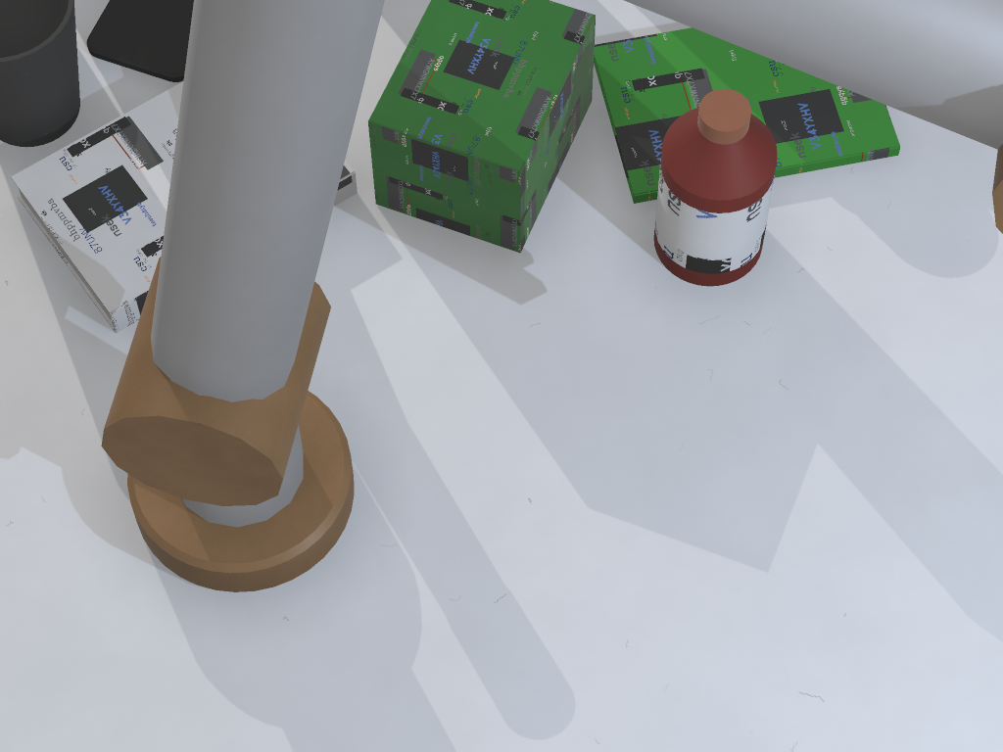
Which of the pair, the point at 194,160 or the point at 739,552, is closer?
the point at 194,160

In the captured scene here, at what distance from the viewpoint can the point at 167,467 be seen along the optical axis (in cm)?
128.7

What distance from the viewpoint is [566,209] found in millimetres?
1523

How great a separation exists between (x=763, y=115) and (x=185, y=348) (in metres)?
0.495

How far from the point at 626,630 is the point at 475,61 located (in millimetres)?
357

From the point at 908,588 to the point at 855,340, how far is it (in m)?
0.167

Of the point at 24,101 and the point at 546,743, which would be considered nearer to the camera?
the point at 546,743

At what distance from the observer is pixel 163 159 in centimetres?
151.4

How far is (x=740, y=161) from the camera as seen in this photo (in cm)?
140.2

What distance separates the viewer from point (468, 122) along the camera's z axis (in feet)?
4.734

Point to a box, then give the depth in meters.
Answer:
(483,115), 1.446 meters

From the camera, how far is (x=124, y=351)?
147.5cm

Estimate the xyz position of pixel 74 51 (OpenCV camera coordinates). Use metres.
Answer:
(-0.266, -0.202, 1.502)

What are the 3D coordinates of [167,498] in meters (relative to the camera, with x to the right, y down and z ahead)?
(-0.192, 0.071, 1.387)

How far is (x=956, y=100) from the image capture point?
88.2 centimetres

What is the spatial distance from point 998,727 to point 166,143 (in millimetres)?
621

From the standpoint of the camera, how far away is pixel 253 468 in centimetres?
126.6
